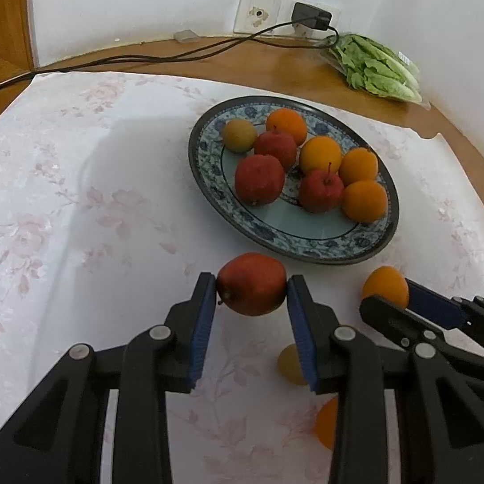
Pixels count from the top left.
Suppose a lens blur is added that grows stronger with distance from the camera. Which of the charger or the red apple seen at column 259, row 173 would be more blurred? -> The charger.
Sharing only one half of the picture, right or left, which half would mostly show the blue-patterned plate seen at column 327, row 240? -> Right.
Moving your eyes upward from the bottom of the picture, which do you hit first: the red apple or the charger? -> The red apple.
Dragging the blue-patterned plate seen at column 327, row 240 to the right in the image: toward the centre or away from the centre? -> Away from the centre.
